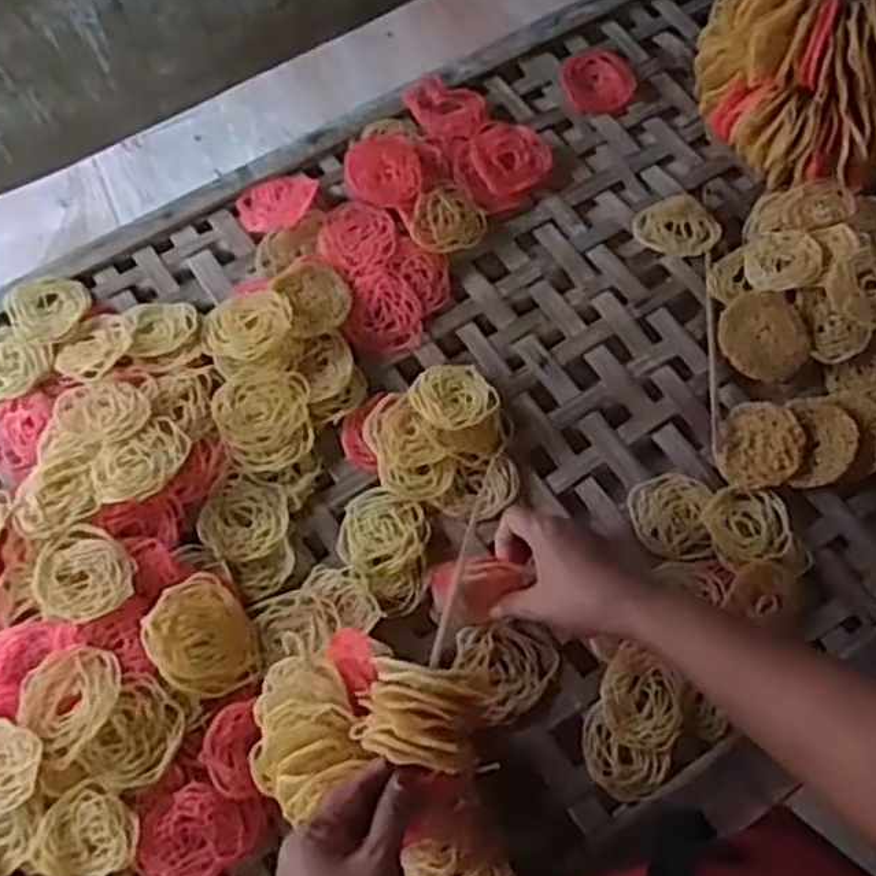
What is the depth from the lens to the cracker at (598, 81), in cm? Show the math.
Edges: (559, 81), (638, 81)
True size parallel to the image plane ≈ 7.5 cm
Size in pixels = 638 - 559 = 79 px
Focal length ≈ 880 px
Depth = focal length × true size / size in pixels = 880 × 7.5 / 79 = 83.5 cm
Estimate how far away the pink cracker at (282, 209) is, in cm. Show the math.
Edges: (237, 214), (319, 191)
True size parallel to the image plane ≈ 7.3 cm
Size in pixels = √((319 - 237)² + (214 - 191)²) = 85 px
Depth = focal length × true size / size in pixels = 880 × 7.3 / 85 = 75.6 cm
